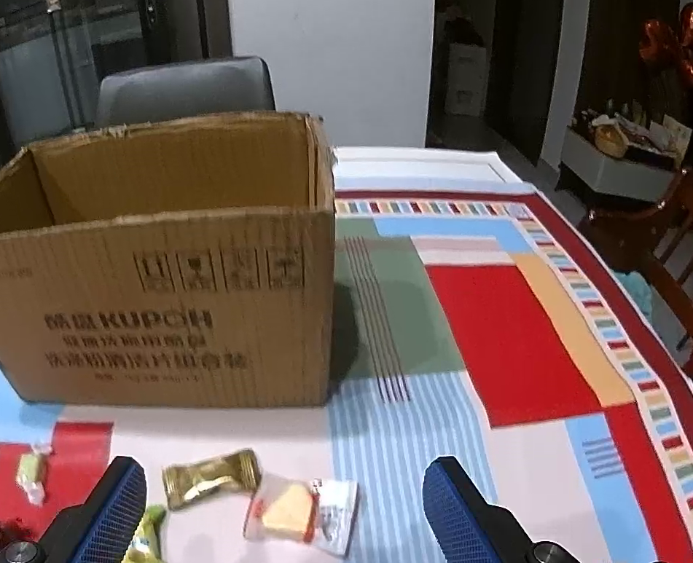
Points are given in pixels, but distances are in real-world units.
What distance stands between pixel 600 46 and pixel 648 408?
238.6 centimetres

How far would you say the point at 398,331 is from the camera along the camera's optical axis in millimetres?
353

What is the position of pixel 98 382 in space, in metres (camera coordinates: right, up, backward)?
(-0.161, -0.063, -0.255)

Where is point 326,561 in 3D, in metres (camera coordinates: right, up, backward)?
(-0.007, -0.148, -0.206)

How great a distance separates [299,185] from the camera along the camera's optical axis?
0.34 metres

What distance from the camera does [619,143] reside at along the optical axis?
6.020 feet

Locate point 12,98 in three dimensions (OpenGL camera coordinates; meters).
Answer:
(-1.154, 0.715, -1.192)

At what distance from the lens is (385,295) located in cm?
38.8

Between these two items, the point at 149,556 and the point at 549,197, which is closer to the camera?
the point at 149,556

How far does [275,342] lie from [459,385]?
0.14 m

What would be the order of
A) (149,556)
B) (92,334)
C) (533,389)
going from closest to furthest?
(149,556) < (92,334) < (533,389)

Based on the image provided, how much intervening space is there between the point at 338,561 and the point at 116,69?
1534 mm

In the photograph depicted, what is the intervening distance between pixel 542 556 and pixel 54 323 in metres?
0.26

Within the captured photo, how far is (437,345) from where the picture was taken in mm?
343

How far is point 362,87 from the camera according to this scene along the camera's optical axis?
1.29 metres

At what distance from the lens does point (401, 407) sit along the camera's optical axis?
0.29 meters

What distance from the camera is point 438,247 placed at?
17.85 inches

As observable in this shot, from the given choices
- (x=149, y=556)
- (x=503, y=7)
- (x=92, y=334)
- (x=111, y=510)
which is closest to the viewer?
(x=111, y=510)

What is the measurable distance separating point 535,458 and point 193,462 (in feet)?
0.73

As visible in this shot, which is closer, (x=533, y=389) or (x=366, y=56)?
(x=533, y=389)

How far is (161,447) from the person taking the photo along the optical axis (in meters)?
0.25

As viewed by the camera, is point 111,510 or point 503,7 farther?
point 503,7

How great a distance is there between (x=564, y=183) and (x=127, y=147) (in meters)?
2.55
